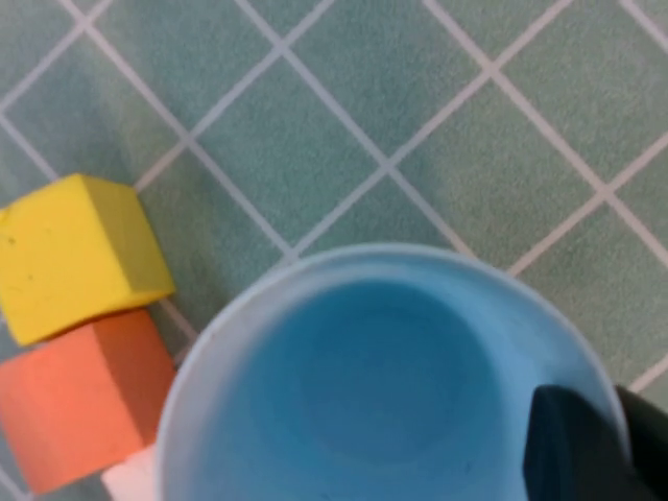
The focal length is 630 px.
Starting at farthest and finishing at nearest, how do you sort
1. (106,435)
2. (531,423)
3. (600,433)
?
(106,435)
(531,423)
(600,433)

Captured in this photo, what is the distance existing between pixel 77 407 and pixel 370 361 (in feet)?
0.273

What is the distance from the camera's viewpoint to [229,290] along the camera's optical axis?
0.219m

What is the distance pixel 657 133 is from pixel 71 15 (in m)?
0.201

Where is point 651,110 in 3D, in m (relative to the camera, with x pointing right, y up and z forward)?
(0.104, 0.048, 0.203)

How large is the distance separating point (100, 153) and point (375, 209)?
0.322ft

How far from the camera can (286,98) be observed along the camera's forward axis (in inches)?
8.51

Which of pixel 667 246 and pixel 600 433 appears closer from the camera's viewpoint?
pixel 600 433

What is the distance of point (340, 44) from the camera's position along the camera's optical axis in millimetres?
213

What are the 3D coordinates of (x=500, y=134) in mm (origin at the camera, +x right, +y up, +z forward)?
(57, 41, 208)

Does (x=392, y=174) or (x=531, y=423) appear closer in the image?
(x=531, y=423)

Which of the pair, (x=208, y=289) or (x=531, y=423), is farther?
(x=208, y=289)

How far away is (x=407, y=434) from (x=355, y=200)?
78 mm

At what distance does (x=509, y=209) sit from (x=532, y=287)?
27 mm

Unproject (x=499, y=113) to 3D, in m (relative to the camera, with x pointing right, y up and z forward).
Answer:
(0.057, 0.048, 0.208)

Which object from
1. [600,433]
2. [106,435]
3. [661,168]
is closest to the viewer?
[600,433]

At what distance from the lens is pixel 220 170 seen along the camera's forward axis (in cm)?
21.9

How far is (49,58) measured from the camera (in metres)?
0.224

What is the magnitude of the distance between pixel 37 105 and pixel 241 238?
0.087 meters

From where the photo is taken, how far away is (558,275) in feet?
0.681

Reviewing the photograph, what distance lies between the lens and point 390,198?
213mm

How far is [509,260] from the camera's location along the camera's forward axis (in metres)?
0.209

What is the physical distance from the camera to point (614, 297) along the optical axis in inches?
8.12
